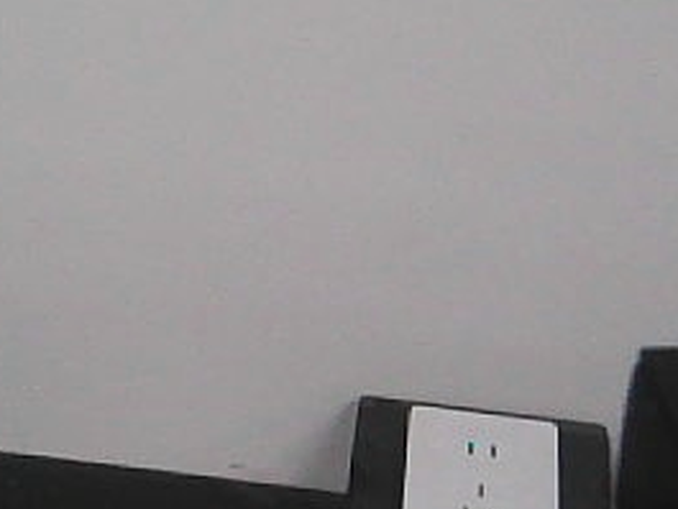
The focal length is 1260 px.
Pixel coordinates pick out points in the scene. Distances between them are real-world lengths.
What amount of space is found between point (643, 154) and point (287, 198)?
20.0cm

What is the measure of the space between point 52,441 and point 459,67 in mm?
348

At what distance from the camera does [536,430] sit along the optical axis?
740mm

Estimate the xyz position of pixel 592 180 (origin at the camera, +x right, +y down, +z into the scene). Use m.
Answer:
(0.141, -0.042, 0.710)

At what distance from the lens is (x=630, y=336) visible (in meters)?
0.742

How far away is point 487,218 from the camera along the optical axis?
2.376 ft

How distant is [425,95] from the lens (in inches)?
27.62

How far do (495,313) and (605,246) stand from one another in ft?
0.242

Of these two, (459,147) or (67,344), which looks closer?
(459,147)

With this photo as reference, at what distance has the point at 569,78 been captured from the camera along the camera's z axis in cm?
69.0

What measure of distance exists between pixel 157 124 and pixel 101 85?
0.129ft

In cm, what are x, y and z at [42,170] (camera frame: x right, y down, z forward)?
(-17.5, -5.0, 74.0)

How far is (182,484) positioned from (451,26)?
32.4 centimetres

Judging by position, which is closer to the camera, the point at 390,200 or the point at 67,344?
the point at 390,200

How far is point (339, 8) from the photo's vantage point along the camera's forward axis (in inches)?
27.11

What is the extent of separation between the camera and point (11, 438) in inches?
31.82

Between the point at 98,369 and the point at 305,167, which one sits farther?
the point at 98,369

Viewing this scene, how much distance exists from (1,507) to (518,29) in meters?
0.406

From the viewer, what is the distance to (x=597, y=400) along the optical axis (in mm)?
757

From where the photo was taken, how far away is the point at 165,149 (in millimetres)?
728

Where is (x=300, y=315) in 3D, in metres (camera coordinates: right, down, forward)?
(-0.023, 0.036, 0.757)
